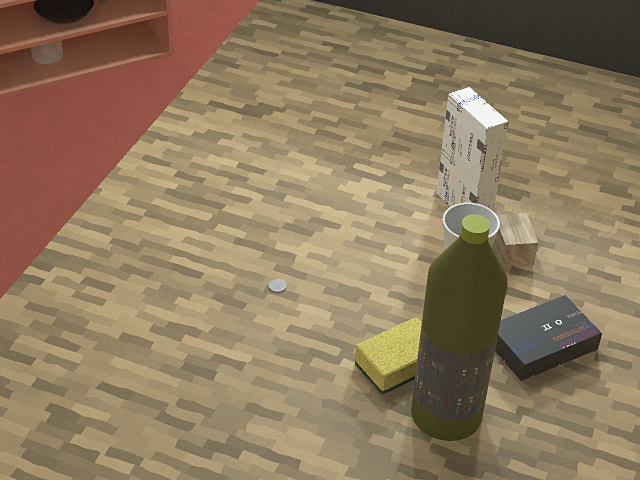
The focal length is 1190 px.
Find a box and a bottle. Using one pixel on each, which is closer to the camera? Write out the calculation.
Box: at (545, 337), depth: about 153.0 cm
Bottle: at (458, 334), depth: about 131.8 cm
Depths: 131.8 < 153.0
Answer: bottle
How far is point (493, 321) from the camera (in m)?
1.319
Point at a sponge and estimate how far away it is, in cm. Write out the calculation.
Location: (390, 356)
Edge pixels: (383, 332), (407, 382)
Apparent size = sqrt((407 - 383)^2 + (382 - 332)^2) = 55 px
Physical size: about 7.1 cm
Distance from the camera = focal length * physical size / apparent size = 1190 * 7.1 / 55 = 153.6 cm
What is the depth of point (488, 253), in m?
1.279
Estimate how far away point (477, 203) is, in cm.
169.9
